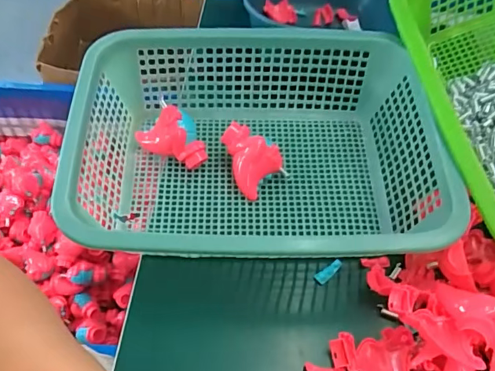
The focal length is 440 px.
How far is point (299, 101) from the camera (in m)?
0.40
